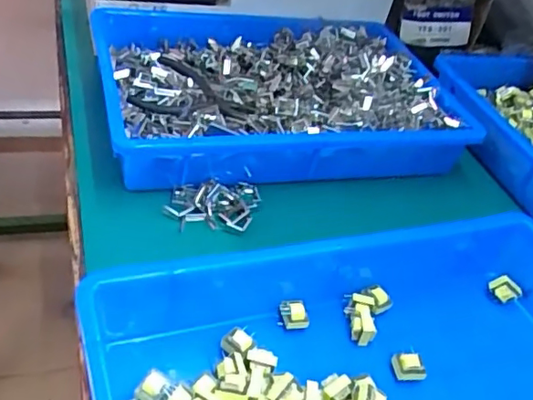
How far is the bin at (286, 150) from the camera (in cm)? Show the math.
Opposite edges: (106, 117), (476, 119)
Physical size ≈ 39.9 cm
Size in the image = √((476 − 106)² + (119 − 117)²) = 370 px
Focal length ≈ 570 px
Distance from the camera = focal length × physical size ÷ size in the image = 570 × 39.9 ÷ 370 = 61.5 cm
